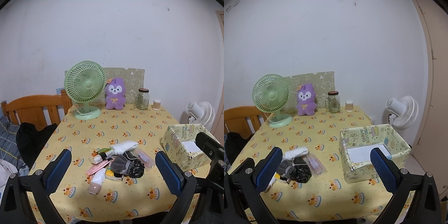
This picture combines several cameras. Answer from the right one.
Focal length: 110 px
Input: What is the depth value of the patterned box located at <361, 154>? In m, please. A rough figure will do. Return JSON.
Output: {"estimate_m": 0.36}
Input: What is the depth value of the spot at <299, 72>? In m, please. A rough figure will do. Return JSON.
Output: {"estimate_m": 0.71}
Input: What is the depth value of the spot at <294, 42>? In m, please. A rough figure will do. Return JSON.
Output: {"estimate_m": 0.62}
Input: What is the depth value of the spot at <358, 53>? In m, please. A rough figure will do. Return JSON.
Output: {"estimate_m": 0.71}
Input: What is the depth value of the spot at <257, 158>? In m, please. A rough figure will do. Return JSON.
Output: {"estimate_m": 0.33}
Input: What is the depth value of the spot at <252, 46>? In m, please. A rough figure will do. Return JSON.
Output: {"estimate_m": 0.54}
